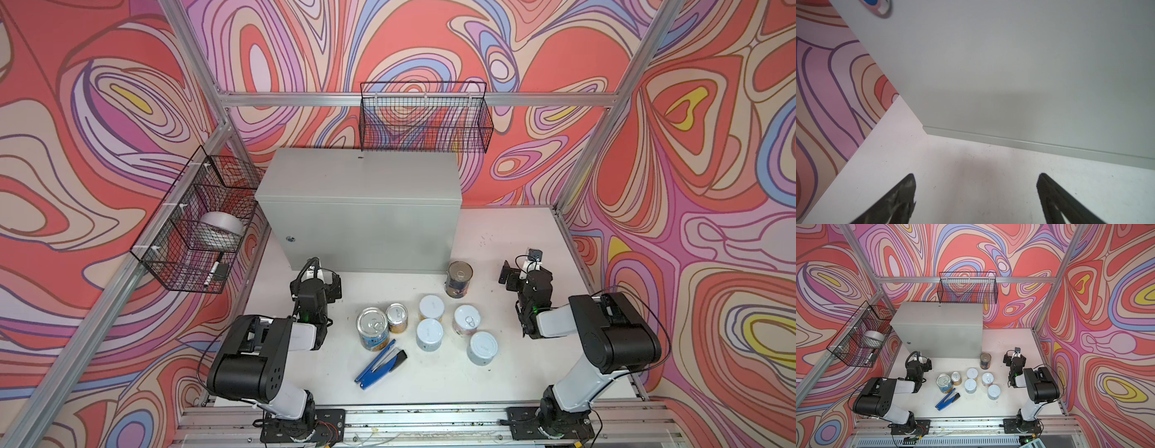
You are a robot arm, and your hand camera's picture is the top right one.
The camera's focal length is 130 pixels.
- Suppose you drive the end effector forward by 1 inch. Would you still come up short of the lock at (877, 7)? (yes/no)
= yes
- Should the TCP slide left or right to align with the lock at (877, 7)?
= left
